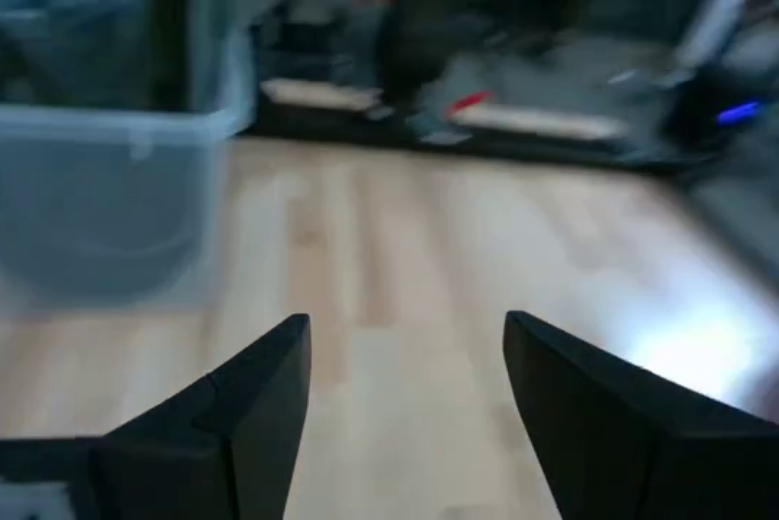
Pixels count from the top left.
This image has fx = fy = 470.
distance from fingertips to the bin @ [72, 172]? Answer: The gap from the gripper tips to the bin @ [72, 172] is around 22.4 centimeters.
